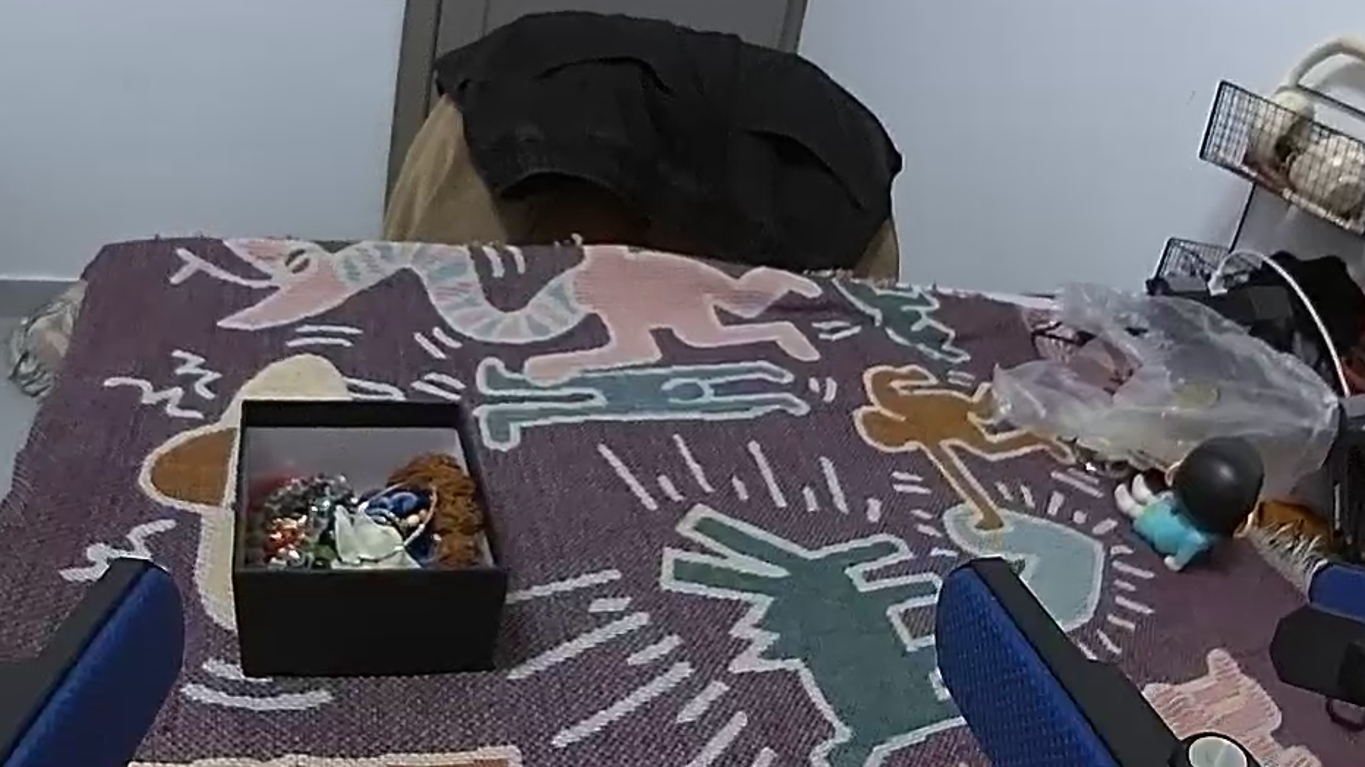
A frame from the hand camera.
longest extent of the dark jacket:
49 centimetres
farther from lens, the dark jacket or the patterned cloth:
the dark jacket
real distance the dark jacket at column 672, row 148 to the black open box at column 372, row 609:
66 centimetres
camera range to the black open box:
32 centimetres
